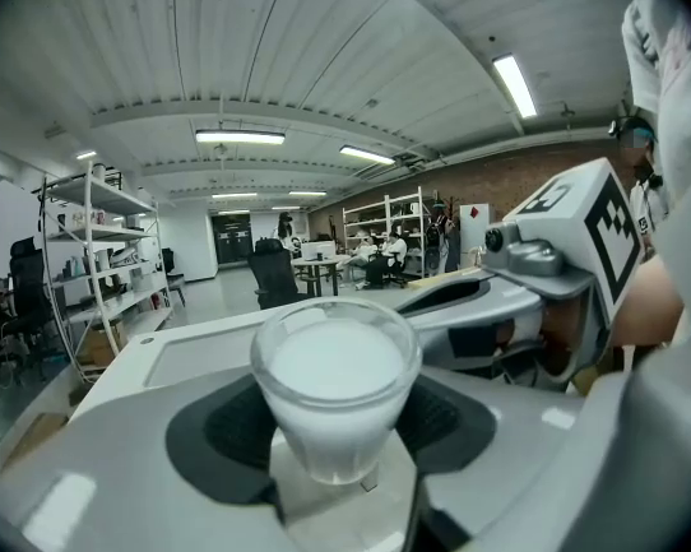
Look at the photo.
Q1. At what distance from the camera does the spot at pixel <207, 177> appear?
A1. About 327 cm.

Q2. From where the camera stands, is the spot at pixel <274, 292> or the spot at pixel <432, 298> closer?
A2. The spot at pixel <432, 298>.

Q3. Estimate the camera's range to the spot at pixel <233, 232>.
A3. About 472 cm.

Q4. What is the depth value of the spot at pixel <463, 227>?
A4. About 261 cm.

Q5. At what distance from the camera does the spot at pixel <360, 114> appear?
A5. About 197 cm.

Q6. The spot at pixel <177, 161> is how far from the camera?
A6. About 226 cm.

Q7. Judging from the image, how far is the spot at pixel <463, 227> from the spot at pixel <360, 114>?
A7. About 215 cm.

